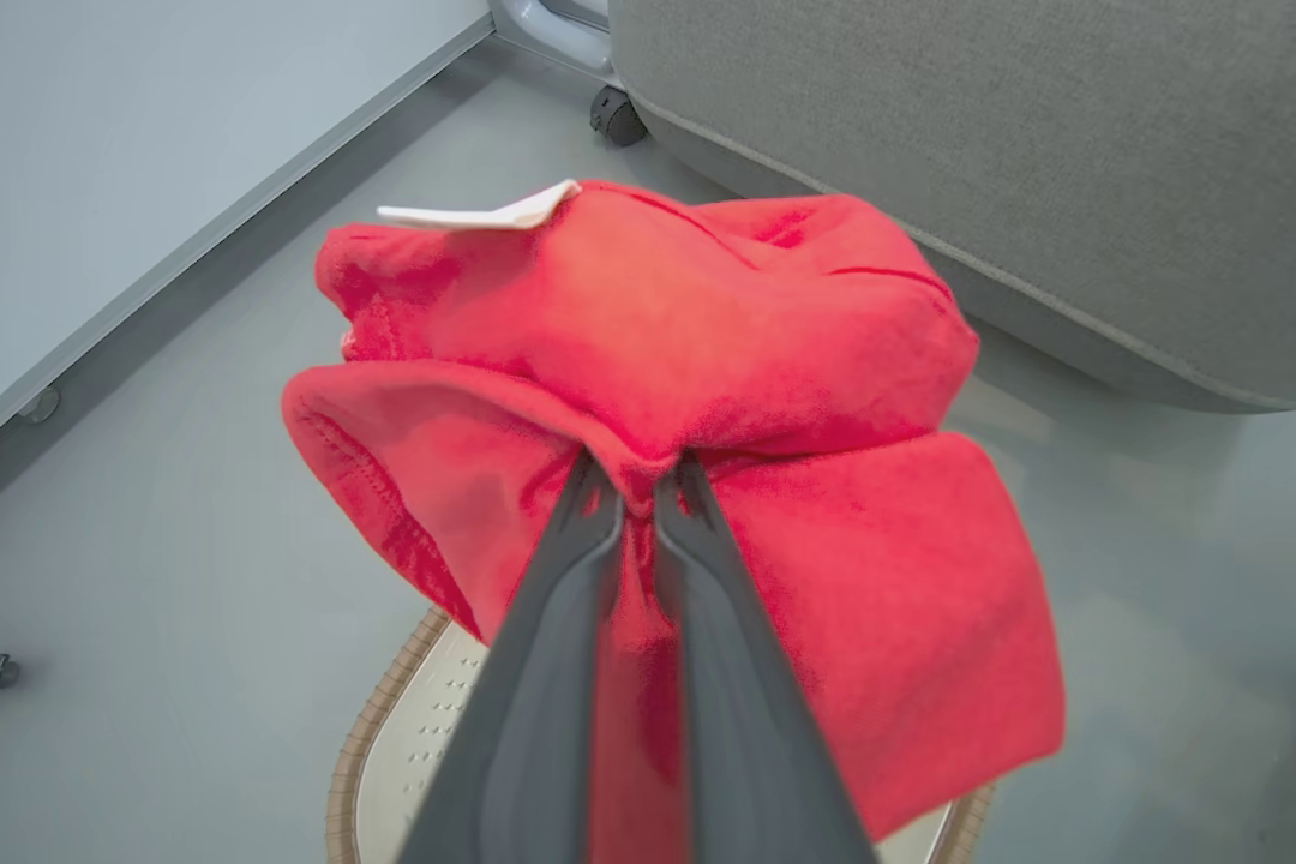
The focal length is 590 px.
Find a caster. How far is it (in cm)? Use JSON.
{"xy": [616, 115], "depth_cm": 59.8}
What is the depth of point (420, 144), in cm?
65.7
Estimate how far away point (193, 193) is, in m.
0.472
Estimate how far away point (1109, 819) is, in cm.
35.0
